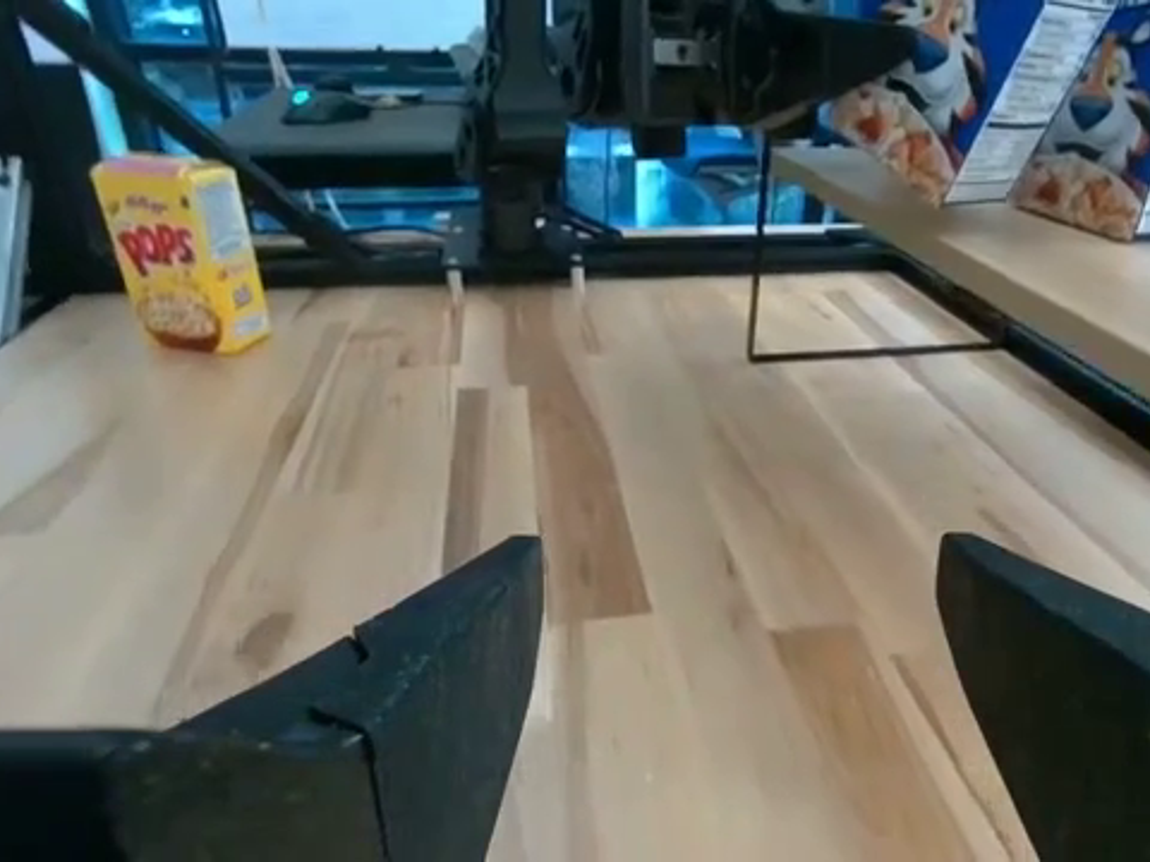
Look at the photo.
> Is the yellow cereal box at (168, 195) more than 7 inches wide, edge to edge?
no
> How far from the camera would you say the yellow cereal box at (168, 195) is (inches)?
19.2
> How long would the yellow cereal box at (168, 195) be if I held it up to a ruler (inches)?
5.1
